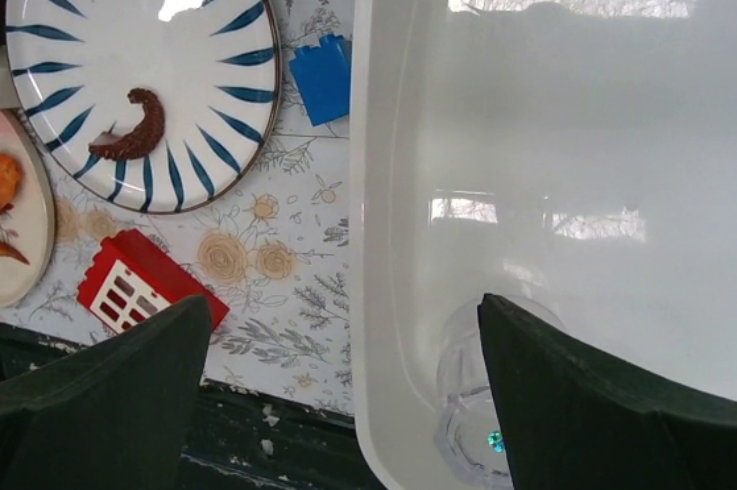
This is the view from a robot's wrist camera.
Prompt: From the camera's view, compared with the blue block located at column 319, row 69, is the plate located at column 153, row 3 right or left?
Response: left

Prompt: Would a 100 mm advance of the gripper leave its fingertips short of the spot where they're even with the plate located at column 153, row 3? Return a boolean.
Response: True

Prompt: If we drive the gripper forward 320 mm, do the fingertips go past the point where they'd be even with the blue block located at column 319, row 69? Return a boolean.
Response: True

